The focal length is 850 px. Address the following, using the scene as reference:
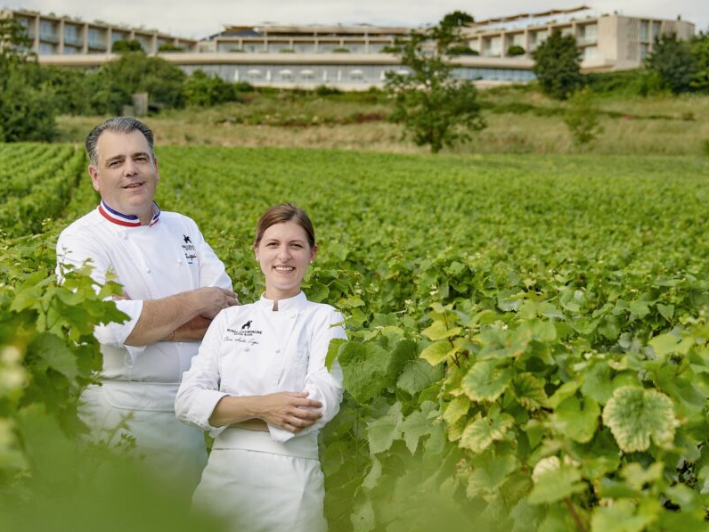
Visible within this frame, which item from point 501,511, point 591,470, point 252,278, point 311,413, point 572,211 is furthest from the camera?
point 572,211

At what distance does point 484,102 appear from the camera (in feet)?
244

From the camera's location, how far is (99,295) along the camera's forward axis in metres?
2.20

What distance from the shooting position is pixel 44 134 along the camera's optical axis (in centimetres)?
5327

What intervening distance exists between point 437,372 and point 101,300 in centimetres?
120

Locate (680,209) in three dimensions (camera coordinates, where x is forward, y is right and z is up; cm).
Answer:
(2028, 777, 134)

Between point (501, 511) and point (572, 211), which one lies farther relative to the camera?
point (572, 211)

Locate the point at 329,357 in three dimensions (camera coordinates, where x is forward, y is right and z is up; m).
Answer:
(2.86, -0.08, -0.31)

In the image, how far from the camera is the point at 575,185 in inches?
1045

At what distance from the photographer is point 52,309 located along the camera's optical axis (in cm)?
206

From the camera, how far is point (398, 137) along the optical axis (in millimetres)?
59793

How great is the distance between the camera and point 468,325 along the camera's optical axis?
7.92 feet

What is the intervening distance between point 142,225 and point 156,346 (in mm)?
518

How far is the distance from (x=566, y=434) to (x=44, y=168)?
24.5 metres

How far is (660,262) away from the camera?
8.49 metres

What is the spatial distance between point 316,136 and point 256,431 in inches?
2295

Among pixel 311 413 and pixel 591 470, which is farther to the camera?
pixel 311 413

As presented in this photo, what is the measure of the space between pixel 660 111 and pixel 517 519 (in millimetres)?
69926

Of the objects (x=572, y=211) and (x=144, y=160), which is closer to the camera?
(x=144, y=160)

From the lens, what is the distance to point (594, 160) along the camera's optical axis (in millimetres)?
43931

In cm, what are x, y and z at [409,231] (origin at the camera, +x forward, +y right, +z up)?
(1193, 77, 49)

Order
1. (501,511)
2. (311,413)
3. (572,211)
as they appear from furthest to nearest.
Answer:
(572,211) → (311,413) → (501,511)

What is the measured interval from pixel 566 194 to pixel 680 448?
887 inches
